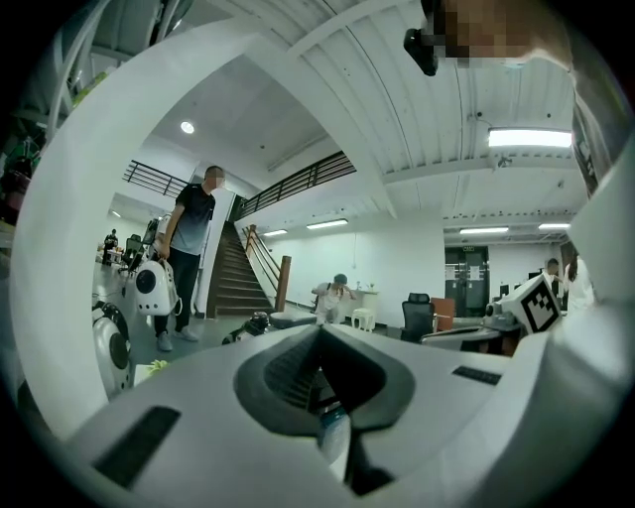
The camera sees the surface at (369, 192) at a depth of 2.4 meters.
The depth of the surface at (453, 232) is 3.2 meters.
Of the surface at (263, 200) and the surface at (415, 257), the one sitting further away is the surface at (263, 200).
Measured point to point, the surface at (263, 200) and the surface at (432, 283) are 5.3 meters apart.
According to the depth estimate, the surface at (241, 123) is 3.9 meters from the camera.
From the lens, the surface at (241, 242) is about 4.9 meters away.
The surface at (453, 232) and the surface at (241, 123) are 7.6 meters apart.
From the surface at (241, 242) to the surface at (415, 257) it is 5.1 meters.
